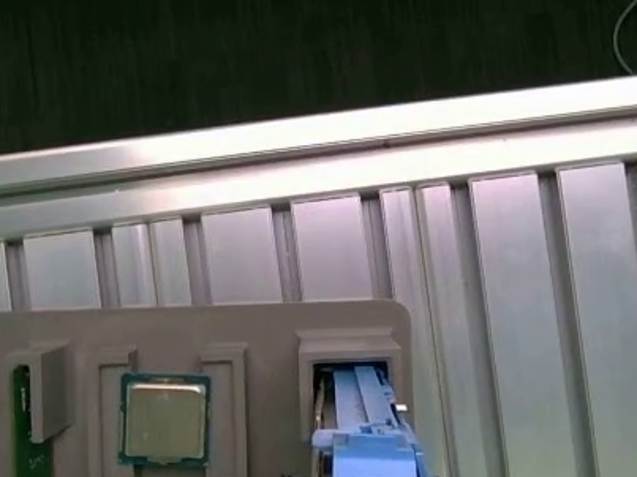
> Give me the range from the camera to the spot at pixel (351, 332). A rough figure will do. Tell me briefly.
Estimated at 10 inches.
> Depth-wise, the spot at pixel (297, 7) or the spot at pixel (98, 378): which comes first? Answer in a sentence.
It looks like the spot at pixel (98, 378) is nearer.
> How long would a straight line from the spot at pixel (98, 378) to the spot at pixel (275, 144) be? A rough figure will do. Tell me briefly.
Looks like 5 inches.
> checking depth order, the spot at pixel (260, 105) or the spot at pixel (275, 406) nearer the camera? Answer in a sentence.
I'd say the spot at pixel (275, 406).
> From this vantage point, how far off is the spot at pixel (275, 144)? A rough figure will do. Tell me briefly.
Roughly 11 inches.
> Where along the depth axis is the spot at pixel (8, 207), counting from the camera? A rough figure will do. Tell me briefly.
Maybe 11 inches.
